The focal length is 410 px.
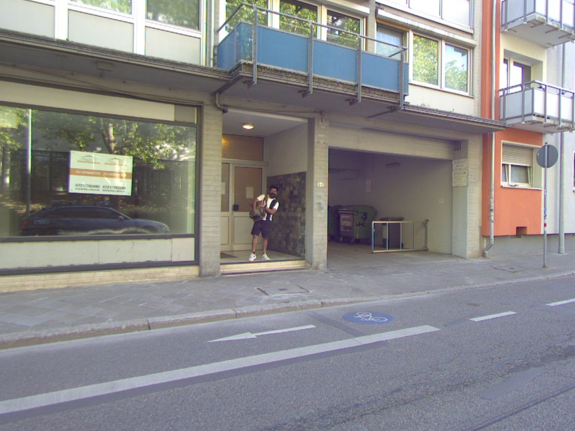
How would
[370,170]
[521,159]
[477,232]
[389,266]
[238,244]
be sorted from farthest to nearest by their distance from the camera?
[370,170] > [521,159] > [477,232] > [238,244] > [389,266]

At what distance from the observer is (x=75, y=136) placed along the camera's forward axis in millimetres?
12970

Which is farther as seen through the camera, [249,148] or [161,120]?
[249,148]

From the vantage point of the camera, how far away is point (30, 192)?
18969mm

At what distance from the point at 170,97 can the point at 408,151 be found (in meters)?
6.70

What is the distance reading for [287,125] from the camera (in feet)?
34.5

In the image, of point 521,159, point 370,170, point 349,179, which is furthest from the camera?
point 349,179

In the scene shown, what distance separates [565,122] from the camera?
12128mm

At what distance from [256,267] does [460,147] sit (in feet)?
23.4

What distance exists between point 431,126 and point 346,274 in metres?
5.03

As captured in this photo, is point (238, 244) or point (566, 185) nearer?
point (238, 244)

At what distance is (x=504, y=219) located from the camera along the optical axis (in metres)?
12.5

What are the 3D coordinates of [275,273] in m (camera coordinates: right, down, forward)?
(-0.24, 1.15, 8.69)

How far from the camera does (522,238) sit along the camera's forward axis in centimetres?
1329

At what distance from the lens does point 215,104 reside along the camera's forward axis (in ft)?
27.0

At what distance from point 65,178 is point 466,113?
30.1 ft

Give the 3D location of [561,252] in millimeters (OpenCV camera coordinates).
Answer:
(8888, 1151, 13077)

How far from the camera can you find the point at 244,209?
37.3ft

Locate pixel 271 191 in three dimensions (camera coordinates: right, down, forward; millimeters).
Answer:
(-343, -530, 9381)

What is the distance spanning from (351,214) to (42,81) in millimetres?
10620

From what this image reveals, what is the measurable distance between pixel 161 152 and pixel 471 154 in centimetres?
890

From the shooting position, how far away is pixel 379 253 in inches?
462

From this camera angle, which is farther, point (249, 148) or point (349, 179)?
point (349, 179)
